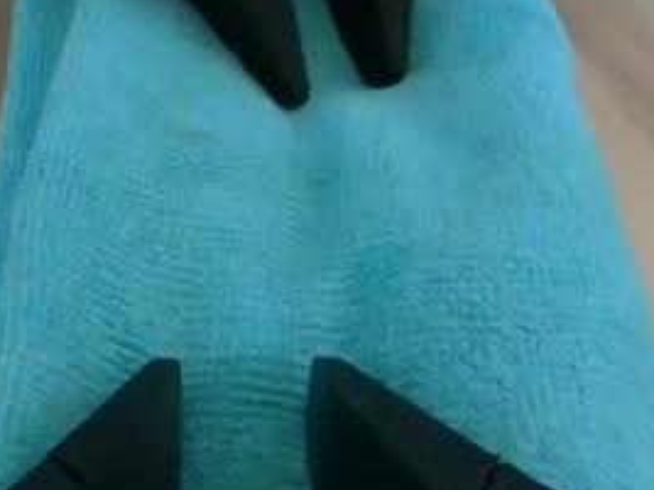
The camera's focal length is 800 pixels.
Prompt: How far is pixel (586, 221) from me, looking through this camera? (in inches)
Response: 5.3 inches.

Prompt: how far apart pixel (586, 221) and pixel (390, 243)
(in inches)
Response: 1.2 inches.

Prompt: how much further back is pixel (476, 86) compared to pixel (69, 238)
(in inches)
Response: 1.6 inches.

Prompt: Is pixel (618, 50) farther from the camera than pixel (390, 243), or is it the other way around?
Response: Pixel (618, 50).

